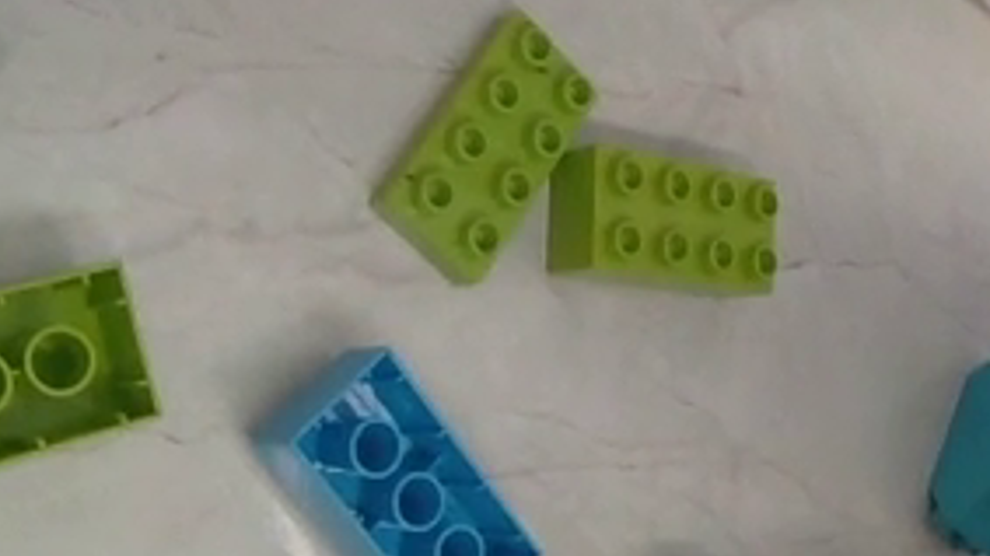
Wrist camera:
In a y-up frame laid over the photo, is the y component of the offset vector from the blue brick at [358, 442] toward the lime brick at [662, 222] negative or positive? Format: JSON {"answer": "positive"}
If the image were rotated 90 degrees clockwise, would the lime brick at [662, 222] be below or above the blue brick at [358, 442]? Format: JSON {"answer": "below"}
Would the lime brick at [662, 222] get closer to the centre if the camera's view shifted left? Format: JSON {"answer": "no"}
